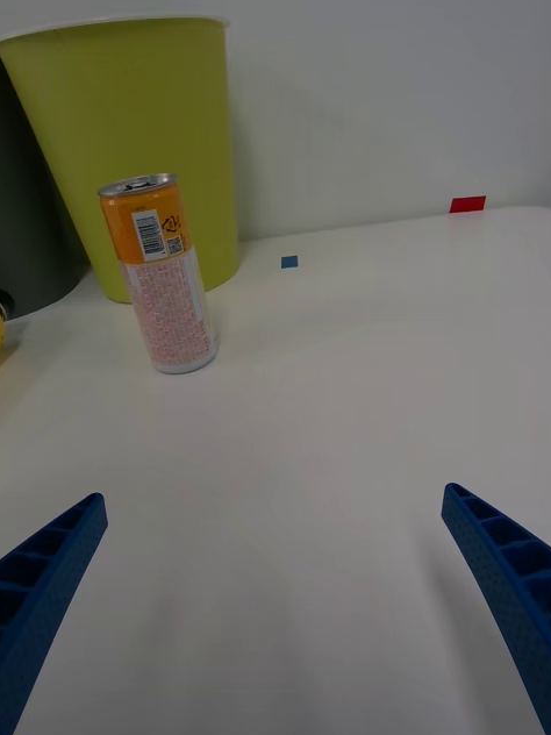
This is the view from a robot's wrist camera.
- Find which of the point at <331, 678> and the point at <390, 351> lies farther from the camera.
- the point at <390, 351>
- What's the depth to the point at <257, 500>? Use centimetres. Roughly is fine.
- 23 cm
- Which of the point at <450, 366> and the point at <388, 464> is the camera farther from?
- the point at <450, 366>
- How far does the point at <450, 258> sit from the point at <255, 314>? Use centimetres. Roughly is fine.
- 22 cm
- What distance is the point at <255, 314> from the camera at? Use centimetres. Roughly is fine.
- 41 cm
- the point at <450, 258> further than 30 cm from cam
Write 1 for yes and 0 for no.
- 1
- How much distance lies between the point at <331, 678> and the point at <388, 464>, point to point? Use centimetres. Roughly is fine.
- 11 cm
